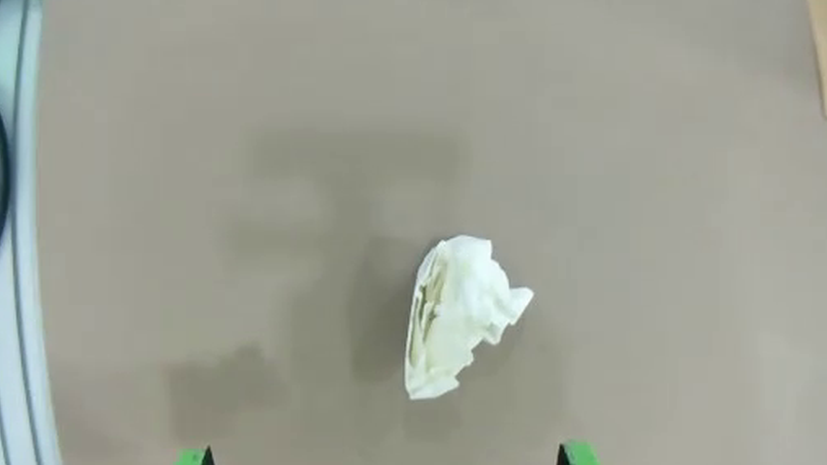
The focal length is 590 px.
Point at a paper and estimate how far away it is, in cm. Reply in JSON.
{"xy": [465, 302], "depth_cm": 20.9}
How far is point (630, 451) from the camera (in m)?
0.24
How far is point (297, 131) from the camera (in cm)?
22.0
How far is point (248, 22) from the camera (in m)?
0.22
